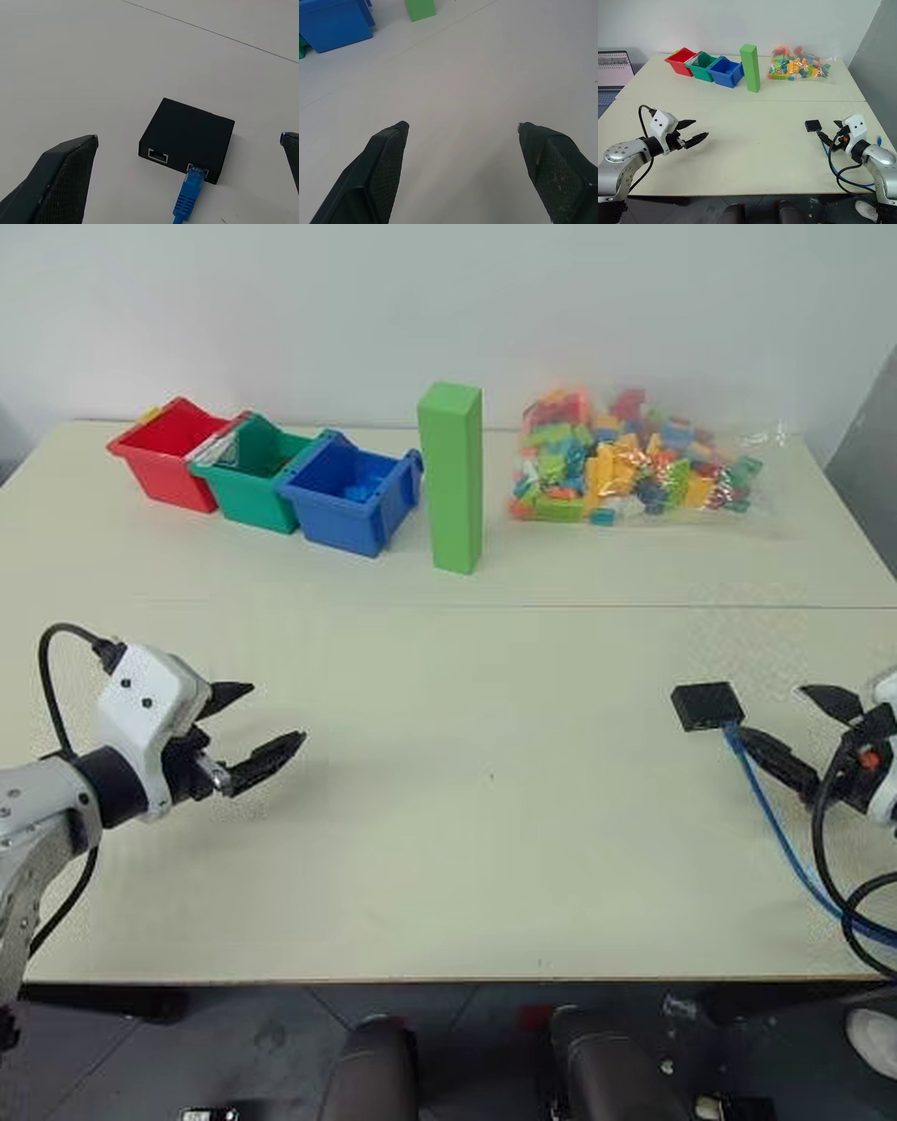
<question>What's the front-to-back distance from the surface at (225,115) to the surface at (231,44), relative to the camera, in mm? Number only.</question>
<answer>69</answer>
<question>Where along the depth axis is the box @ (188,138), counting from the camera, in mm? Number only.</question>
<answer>162</answer>
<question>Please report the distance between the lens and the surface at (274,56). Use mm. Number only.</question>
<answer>259</answer>
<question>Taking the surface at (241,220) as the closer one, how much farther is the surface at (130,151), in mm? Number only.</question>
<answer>30</answer>
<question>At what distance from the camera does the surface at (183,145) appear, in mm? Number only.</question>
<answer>159</answer>
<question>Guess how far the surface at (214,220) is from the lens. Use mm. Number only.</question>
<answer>145</answer>
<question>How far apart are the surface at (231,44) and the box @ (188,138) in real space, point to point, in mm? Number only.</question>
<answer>144</answer>
